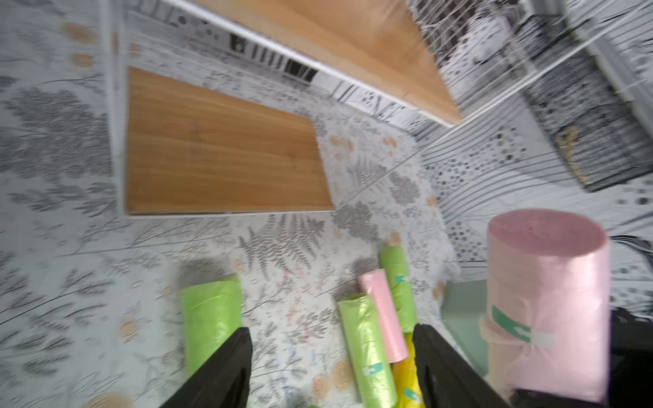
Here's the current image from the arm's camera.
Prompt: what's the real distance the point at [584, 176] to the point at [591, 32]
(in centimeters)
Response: 30.5 cm.

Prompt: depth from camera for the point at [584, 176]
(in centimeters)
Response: 47.6 cm.

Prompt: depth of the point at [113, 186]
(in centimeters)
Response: 25.3 cm.

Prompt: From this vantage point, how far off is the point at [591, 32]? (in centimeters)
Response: 50.4 cm.

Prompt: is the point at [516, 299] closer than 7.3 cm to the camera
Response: No.

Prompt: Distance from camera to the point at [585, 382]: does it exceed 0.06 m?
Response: Yes.

